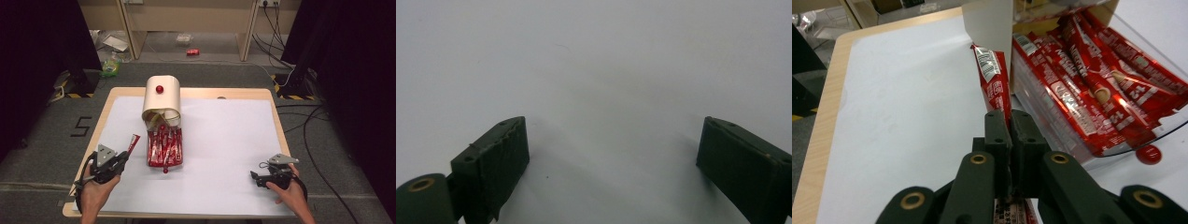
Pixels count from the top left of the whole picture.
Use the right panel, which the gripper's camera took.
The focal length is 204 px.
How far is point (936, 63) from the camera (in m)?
0.31
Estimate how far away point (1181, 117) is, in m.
0.23
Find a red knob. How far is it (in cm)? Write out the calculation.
Pixel: (1148, 154)
Endpoints: (1148, 144), (1148, 164)
Span in pixels = 164 - 144 = 20 px
Actual span ≈ 1.6 cm
Depth = focal length × actual span / span in pixels = 204 × 1.6 / 20 = 16.3 cm
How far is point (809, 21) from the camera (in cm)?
176.0
